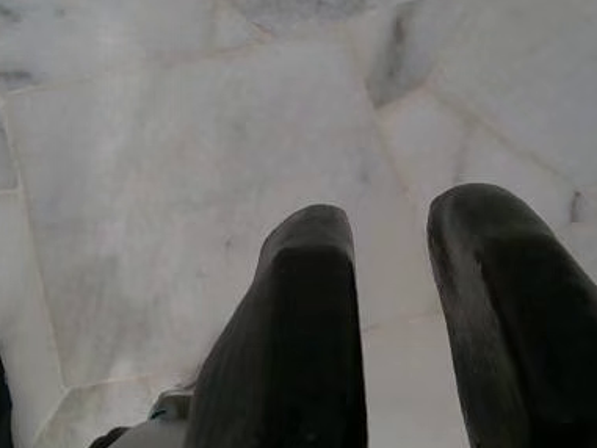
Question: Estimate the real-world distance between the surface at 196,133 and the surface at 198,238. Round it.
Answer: 11 centimetres

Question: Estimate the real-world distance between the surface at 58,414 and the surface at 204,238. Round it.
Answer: 23 centimetres

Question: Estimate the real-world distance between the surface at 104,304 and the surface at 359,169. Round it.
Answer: 30 centimetres

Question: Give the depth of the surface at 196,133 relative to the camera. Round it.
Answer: 65 centimetres

